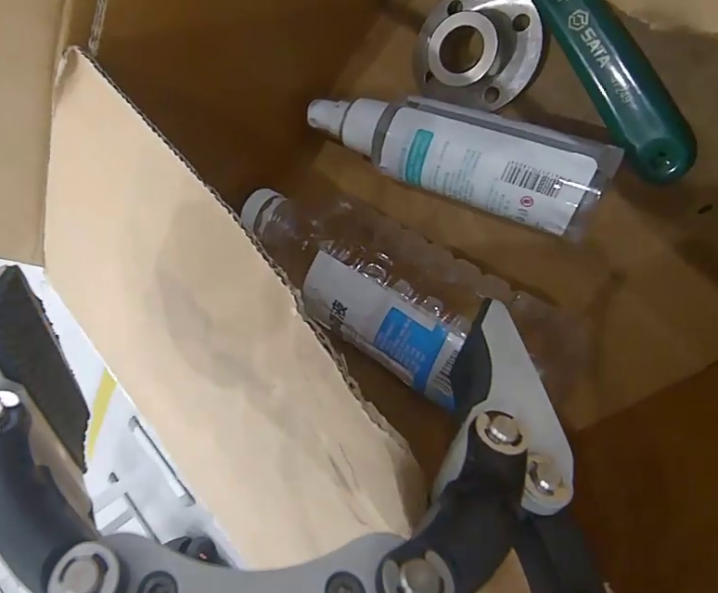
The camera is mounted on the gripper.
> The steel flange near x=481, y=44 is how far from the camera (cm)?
20.6 cm.
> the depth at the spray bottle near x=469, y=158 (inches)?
7.5 in.
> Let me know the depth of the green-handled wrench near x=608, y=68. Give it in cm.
18.3 cm.
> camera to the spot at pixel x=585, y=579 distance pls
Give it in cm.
8.0 cm.
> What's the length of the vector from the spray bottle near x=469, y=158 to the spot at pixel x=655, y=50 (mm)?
77 mm.
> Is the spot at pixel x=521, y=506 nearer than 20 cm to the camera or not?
Yep.
